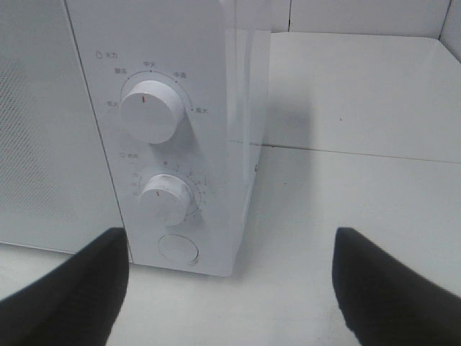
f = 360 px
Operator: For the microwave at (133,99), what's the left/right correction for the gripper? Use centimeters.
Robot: Left 6 centimeters
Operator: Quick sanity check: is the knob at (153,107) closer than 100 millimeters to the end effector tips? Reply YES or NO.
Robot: NO
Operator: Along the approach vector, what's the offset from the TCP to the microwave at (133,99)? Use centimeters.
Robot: 11 centimeters
